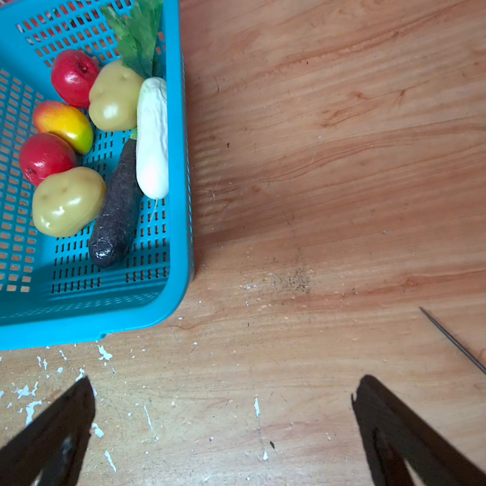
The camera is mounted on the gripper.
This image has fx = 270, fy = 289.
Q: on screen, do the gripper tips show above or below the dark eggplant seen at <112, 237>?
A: below
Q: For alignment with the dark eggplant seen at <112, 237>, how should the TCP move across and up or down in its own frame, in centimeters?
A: left 11.2 cm, then down 3.9 cm
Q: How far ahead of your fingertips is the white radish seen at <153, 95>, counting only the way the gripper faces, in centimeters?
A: 25.9 cm
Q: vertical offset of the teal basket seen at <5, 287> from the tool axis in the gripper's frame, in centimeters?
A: down 9.3 cm
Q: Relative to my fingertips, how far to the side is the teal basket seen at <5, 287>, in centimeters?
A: left 23.6 cm
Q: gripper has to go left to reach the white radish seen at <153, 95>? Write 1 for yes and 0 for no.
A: 1
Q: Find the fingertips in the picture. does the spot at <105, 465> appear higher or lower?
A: lower
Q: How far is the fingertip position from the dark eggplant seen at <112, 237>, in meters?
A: 0.220 m
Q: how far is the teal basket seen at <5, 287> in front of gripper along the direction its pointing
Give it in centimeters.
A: 17.9 cm
